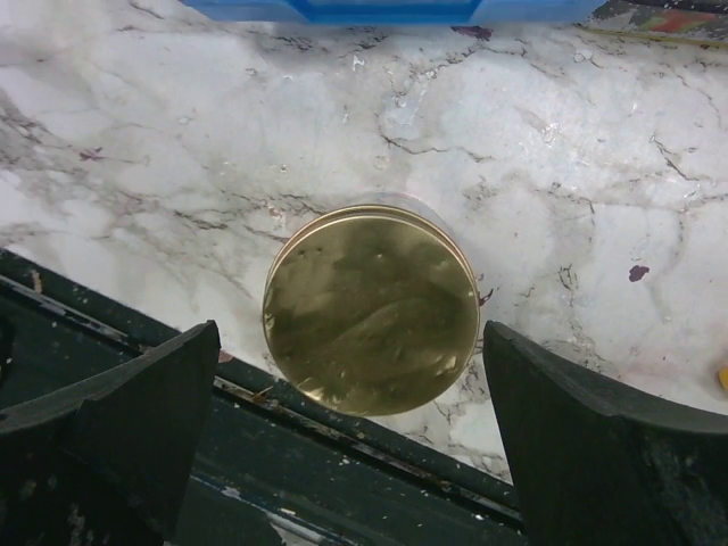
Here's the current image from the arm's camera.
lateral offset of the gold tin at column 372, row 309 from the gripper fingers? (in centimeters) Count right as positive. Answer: 0.8
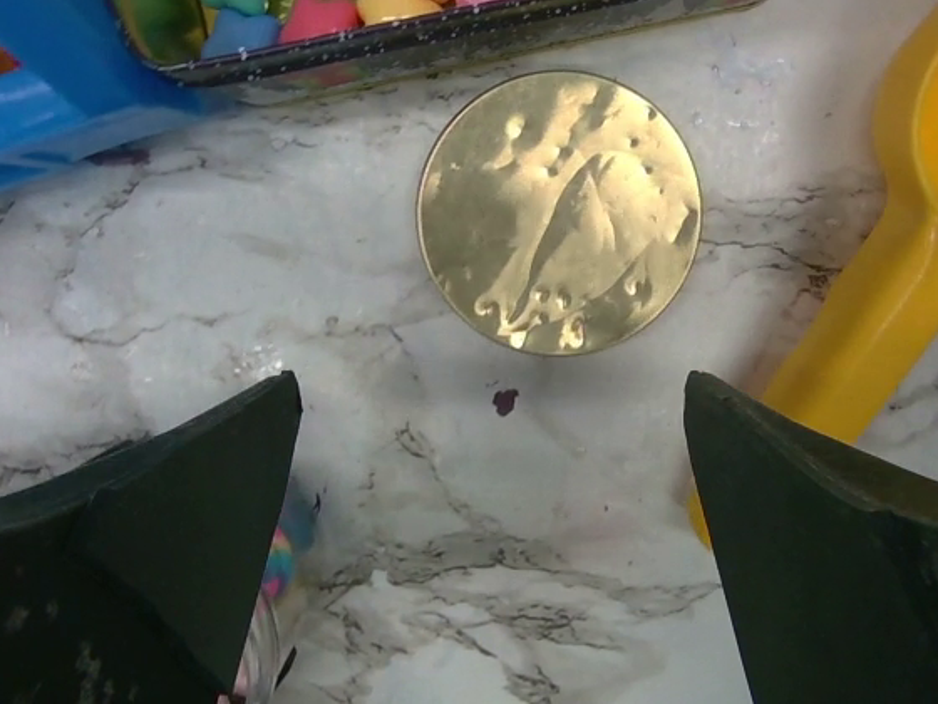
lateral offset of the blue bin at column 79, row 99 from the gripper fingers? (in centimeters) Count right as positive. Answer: -8.9
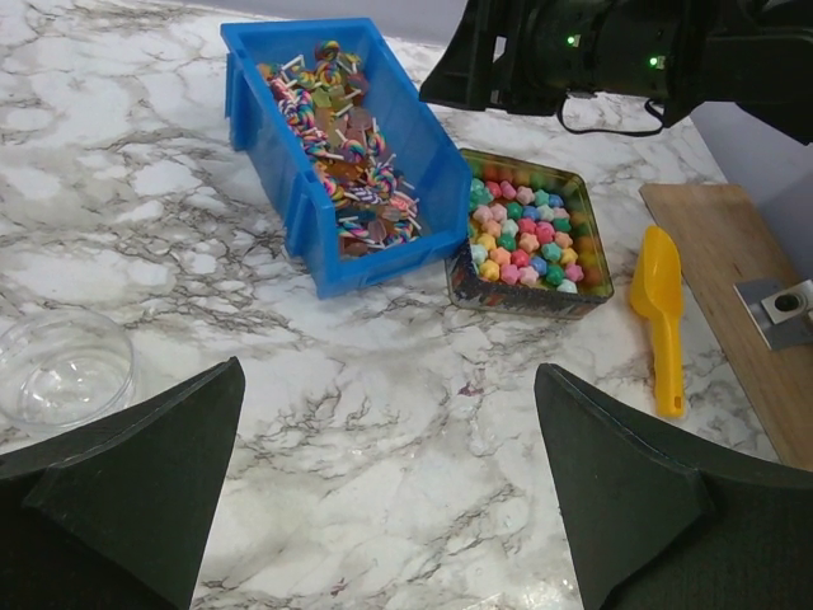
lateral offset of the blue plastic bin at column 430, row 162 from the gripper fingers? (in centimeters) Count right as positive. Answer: 2.6
